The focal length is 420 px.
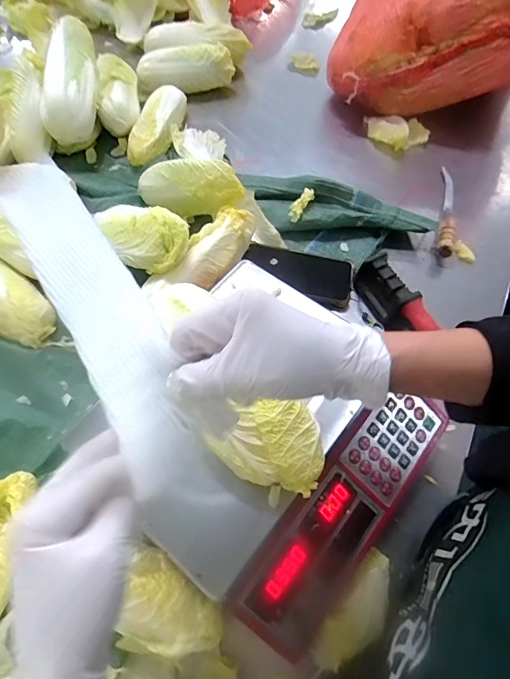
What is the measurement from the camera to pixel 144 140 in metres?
0.727

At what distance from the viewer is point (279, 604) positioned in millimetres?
392

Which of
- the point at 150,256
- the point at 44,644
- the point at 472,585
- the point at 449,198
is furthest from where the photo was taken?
the point at 449,198

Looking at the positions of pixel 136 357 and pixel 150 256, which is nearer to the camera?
pixel 136 357

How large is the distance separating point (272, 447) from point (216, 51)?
0.803 m

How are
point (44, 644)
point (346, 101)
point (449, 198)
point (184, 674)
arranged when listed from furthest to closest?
point (346, 101)
point (449, 198)
point (184, 674)
point (44, 644)

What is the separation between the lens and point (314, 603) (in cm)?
40.4

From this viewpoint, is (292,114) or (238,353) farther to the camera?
(292,114)

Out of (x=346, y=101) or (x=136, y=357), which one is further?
(x=346, y=101)

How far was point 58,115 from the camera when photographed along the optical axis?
674 mm

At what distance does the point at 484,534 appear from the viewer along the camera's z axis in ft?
0.837

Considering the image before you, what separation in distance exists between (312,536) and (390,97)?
2.438ft

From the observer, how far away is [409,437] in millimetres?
460

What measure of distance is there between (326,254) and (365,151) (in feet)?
0.893

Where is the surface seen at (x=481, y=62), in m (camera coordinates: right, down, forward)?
(0.370, -0.452, 0.682)

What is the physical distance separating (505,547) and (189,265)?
44.3 cm

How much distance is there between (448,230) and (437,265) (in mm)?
53

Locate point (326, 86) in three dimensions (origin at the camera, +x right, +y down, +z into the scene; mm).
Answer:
(142, -503, 831)

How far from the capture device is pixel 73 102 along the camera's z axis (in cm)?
66.8

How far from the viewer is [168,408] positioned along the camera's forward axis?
239mm

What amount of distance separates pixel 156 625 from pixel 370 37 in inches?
34.90

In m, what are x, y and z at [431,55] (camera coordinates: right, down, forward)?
(0.294, -0.472, 0.696)

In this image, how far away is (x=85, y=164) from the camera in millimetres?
771
